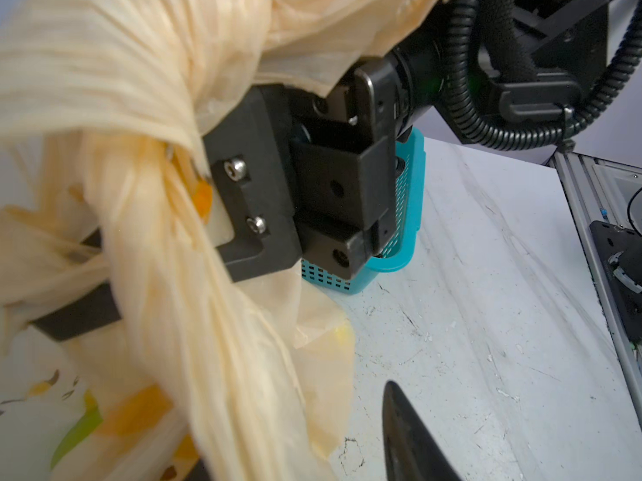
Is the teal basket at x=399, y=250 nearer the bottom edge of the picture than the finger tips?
No.
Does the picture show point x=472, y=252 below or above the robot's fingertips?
Point x=472, y=252 appears above the robot's fingertips in the picture.
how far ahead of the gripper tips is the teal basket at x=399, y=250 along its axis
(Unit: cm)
The forward distance from the fingertips along the tool axis to the teal basket at x=399, y=250 is 17.8 centimetres.
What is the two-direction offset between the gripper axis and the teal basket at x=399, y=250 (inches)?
In the gripper's own frame, pointing the fingers straight at the teal basket at x=399, y=250 calls for a shift of 2.8 inches to the right and 2.0 inches down.
